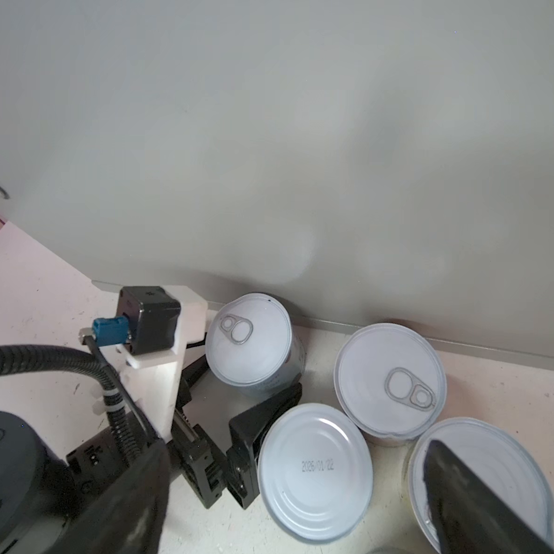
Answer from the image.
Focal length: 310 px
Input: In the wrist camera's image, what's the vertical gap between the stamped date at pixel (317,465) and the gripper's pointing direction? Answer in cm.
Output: down 10.6
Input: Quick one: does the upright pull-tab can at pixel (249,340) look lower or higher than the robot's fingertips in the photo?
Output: higher
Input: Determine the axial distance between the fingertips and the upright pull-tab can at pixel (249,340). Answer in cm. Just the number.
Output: 15.0
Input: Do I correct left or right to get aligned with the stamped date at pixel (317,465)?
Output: right
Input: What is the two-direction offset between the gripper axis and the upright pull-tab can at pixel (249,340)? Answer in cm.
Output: left 3.2, then down 7.2
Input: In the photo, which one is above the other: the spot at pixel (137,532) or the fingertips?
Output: the fingertips
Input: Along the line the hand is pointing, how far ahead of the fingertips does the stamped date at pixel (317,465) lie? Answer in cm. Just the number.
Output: 7.0
